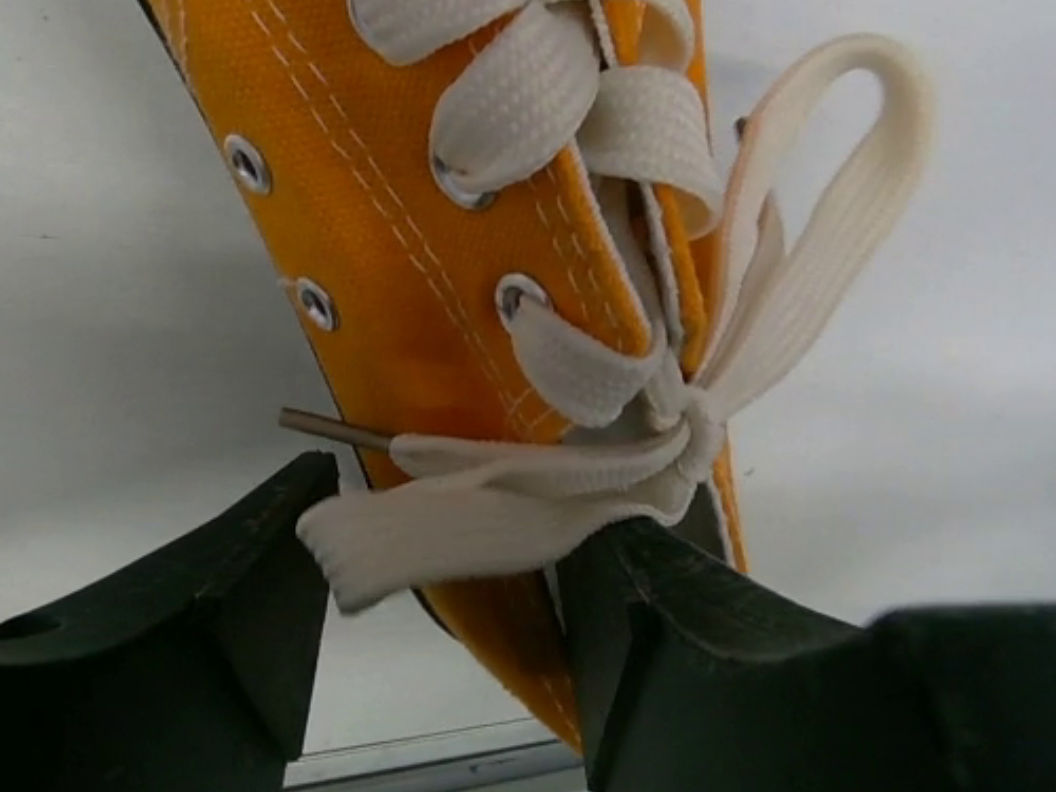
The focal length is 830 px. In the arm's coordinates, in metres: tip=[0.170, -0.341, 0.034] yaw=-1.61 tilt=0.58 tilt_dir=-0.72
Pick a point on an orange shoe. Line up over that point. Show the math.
Orange shoe: pixel (438, 62)
Going straight down, the gripper lands at: (442, 471)
Offset right in the picture ≈ -0.014 m
Offset up in the picture ≈ 0.073 m
Picture right, in the arm's axes = (cos(yaw), sin(yaw)) = (cos(-1.61), sin(-1.61)) = (-0.039, -0.999)
Picture up, in the arm's axes = (-sin(yaw), cos(yaw)) = (0.999, -0.039)
Move = offset right × picture right + offset up × picture up = -0.014 × (-0.039, -0.999) + 0.073 × (0.999, -0.039) = (0.073, 0.011) m
New position = tip + move = (0.170, -0.341) + (0.073, 0.011) = (0.243, -0.330) m
Distance to move = √(0.073² + 0.011²) = 0.074 m
Lined up already (within 0.02 m)? 0.074 ≥ 0.02, so no
